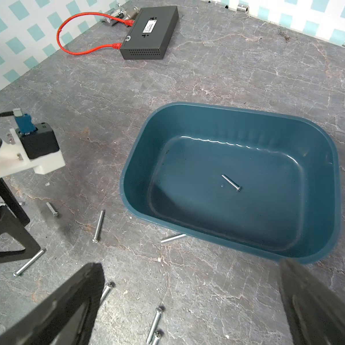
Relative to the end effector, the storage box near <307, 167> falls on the right.
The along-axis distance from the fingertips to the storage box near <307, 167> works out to 18.0 centimetres.
